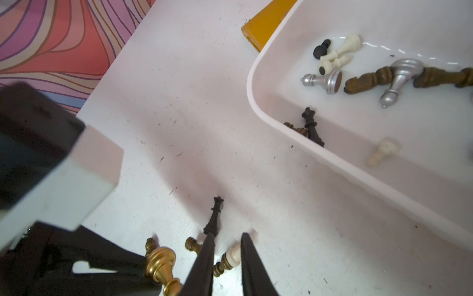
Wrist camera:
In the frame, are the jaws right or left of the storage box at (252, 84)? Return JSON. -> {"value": "left"}
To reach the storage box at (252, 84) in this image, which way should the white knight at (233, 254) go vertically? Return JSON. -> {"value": "up"}
